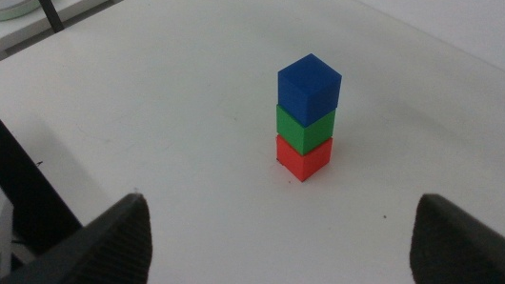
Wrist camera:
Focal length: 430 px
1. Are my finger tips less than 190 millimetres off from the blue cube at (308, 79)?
nope
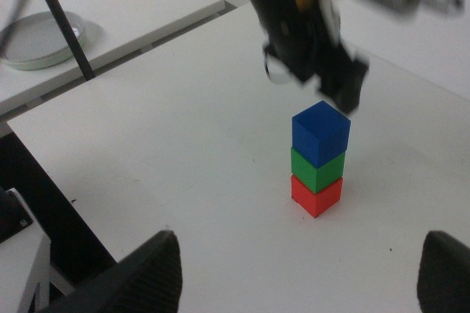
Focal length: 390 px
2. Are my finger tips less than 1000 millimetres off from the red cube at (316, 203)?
yep
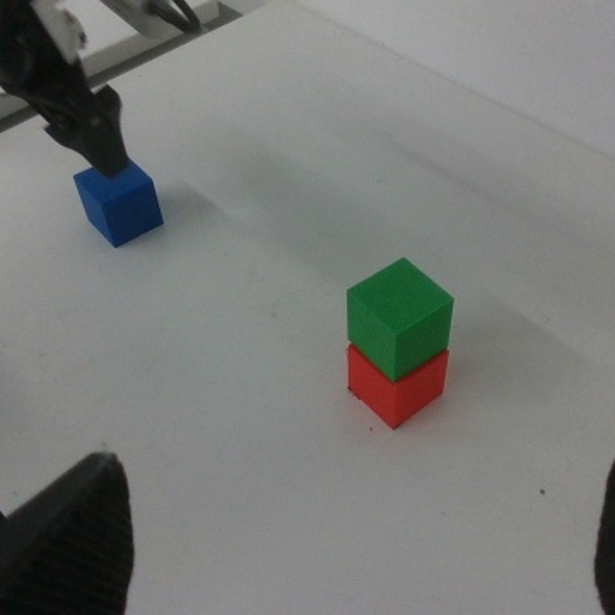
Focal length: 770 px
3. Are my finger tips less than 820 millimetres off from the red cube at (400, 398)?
yep
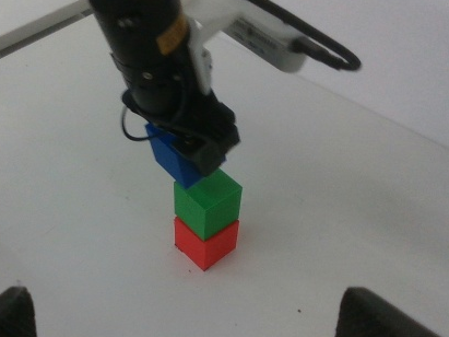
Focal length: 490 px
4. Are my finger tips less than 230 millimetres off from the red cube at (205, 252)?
nope
